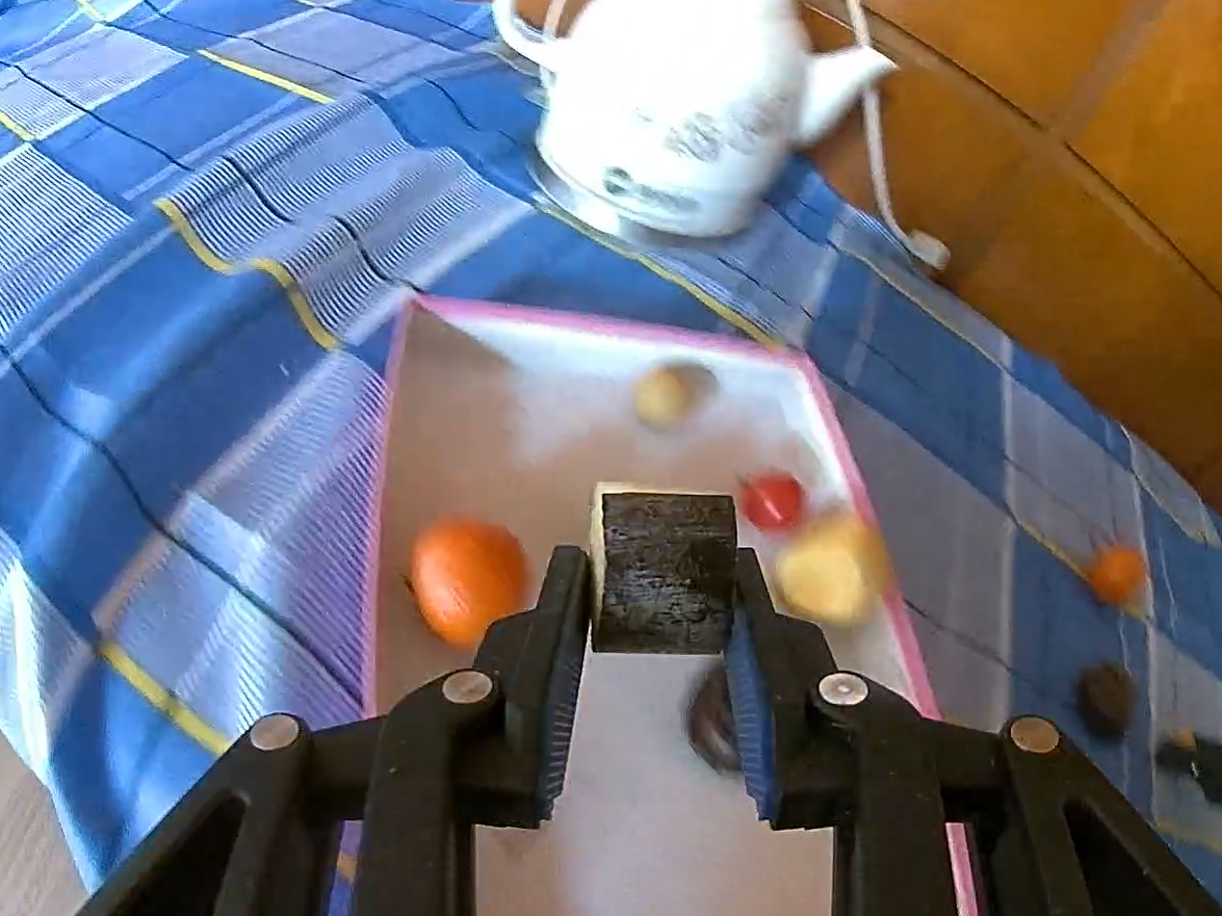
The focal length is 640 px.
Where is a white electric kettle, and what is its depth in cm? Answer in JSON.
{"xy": [681, 122], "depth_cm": 31.6}
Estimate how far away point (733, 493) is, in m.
0.27
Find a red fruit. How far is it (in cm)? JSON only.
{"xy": [776, 500], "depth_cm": 25.1}
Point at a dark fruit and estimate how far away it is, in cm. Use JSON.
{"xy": [709, 717], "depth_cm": 18.2}
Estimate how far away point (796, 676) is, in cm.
7.9
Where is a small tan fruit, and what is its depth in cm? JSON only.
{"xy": [667, 394], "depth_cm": 26.8}
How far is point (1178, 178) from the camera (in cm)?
37.0
